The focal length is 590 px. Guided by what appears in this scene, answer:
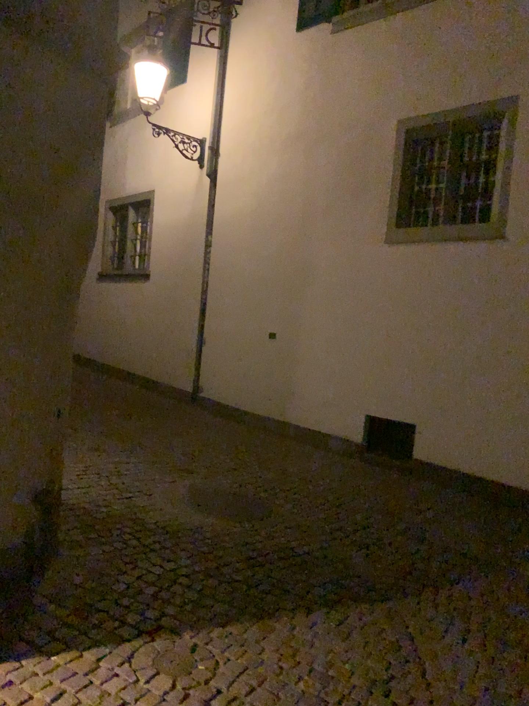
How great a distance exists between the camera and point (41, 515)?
10.6 feet

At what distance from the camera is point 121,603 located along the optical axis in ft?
9.84

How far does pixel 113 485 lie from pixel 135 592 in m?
1.63

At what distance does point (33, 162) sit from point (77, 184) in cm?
29

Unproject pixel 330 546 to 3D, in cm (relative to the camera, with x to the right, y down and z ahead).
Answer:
(47, 141, 411)

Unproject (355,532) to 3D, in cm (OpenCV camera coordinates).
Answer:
(69, 141, 442)

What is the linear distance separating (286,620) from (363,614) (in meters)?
0.46

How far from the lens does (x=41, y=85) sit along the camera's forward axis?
2.96 meters

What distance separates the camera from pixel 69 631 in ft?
8.89

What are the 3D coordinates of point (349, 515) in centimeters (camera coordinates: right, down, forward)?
(70, 139, 477)

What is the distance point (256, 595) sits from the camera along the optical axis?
3.27 meters

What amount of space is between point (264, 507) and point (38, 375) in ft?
7.65

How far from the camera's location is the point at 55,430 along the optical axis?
10.7ft

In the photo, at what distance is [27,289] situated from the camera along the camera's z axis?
9.98 ft

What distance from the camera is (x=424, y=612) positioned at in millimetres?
3322

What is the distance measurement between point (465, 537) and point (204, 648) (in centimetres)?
250

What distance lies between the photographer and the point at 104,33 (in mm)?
3316
